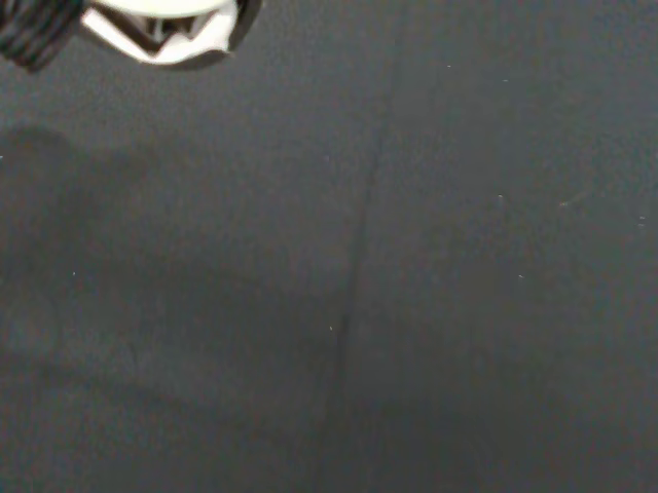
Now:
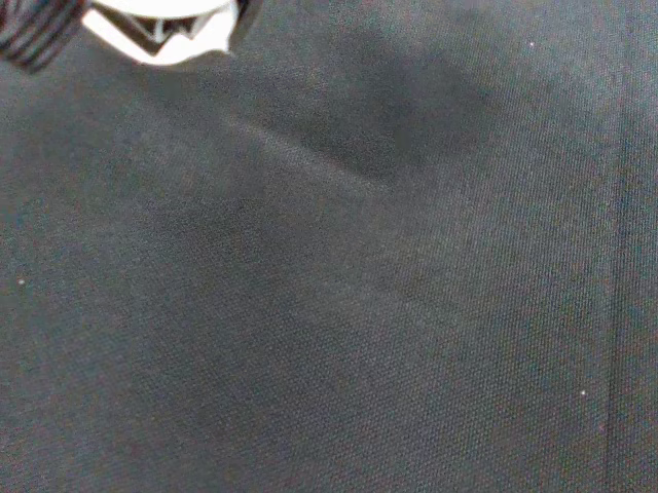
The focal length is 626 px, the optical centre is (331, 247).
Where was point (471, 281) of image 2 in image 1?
[288, 276]
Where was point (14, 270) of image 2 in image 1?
[69, 266]
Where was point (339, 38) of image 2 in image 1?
[230, 148]
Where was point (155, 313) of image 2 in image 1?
[138, 288]
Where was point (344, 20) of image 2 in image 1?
[233, 138]
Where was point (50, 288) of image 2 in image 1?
[87, 274]
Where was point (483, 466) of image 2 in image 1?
[286, 356]
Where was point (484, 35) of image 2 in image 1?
[306, 150]
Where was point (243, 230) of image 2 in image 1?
[180, 249]
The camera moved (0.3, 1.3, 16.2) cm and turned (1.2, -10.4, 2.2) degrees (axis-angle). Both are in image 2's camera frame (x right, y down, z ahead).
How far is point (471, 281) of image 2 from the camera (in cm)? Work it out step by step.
Match in image 1: (288, 276)
Lens distortion: small
Without the rotation = (288, 276) rotated by (-1.2, 10.4, -2.2) degrees = (403, 289)
Parallax in x = 403 - 471 = -68 px
Pixels from centre = 403 - 331 = 72 px
Depth = (focal length * move right - pixels from centre * move ahead) / parallax = (626 * 0.3 - 72 * 16.2) / (-68) = (187.8 - 1166.4) / (-68) = -978.6 / (-68) = 14.4 cm
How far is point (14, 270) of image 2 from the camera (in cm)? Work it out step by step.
Match in image 1: (69, 266)
Lens distortion: small
Without the rotation = (69, 266) rotated by (-1.2, 10.4, -2.2) degrees = (195, 285)
Parallax in x = 195 - 14 = 181 px
Pixels from centre = 195 - 331 = -136 px
Depth = (focal length * move right - pixels from centre * move ahead) / parallax = (626 * 0.3 - (-136) * 16.2) / 181 = (187.8 - (-2203.2)) / 181 = 2391 / 181 = 13.2 cm
